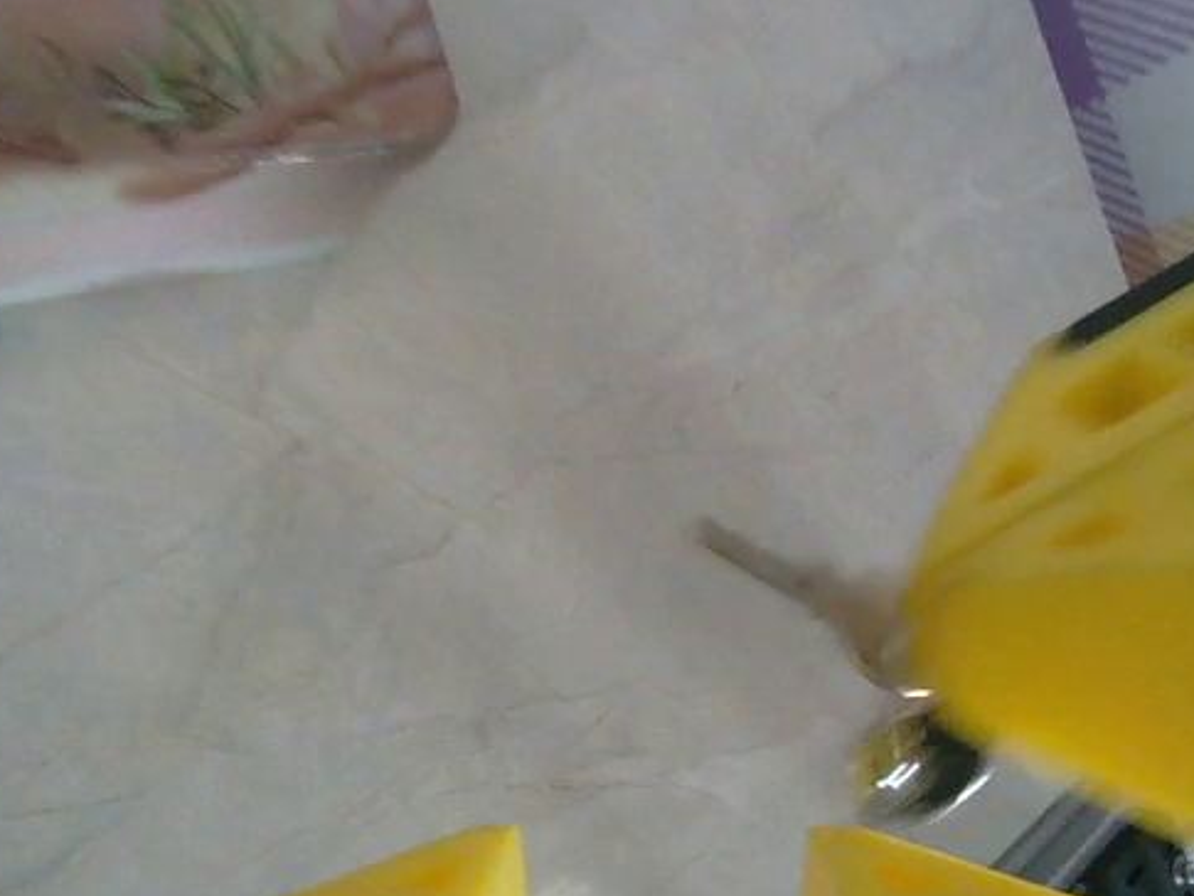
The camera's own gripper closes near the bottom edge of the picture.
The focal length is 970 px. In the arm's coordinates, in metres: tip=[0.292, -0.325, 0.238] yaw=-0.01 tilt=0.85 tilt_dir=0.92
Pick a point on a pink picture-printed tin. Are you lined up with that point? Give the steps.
Pink picture-printed tin: at (156, 30)
Where the gripper would land if lowered straight down: (220, 761)
Offset right in the picture: about -0.042 m
Offset up in the picture: about 0.157 m
Picture right, in the arm's axes = (cos(yaw), sin(yaw)) = (cos(-0.01), sin(-0.01)) = (1.000, -0.010)
Picture up, in the arm's axes = (-sin(yaw), cos(yaw)) = (0.010, 1.000)
Move = offset right * picture right + offset up * picture up = -0.042 * (1.000, -0.010) + 0.157 * (0.010, 1.000) = (-0.040, 0.157) m
Target = tip + move = (0.292, -0.325) + (-0.040, 0.157) = (0.252, -0.168) m
Distance to move = sqrt((-0.040)^2 + 0.157^2) = 0.162 m
Lined up (within 0.02 m)? 0.162 >= 0.02, so no
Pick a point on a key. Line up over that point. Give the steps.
Key: at (776, 569)
Where the gripper would land if lowered straight down: (220, 761)
Offset right in the picture: about 0.202 m
Offset up in the picture: about 0.067 m
Picture right, in the arm's axes = (cos(yaw), sin(yaw)) = (cos(-0.01), sin(-0.01)) = (1.000, -0.010)
Picture up, in the arm's axes = (-sin(yaw), cos(yaw)) = (0.010, 1.000)
Move = offset right * picture right + offset up * picture up = 0.202 * (1.000, -0.010) + 0.067 * (0.010, 1.000) = (0.203, 0.065) m
Target = tip + move = (0.292, -0.325) + (0.203, 0.065) = (0.495, -0.260) m
Distance to move = sqrt(0.203^2 + 0.065^2) = 0.213 m
Lined up before the move (within 0.02 m)? 0.213 >= 0.02, so no
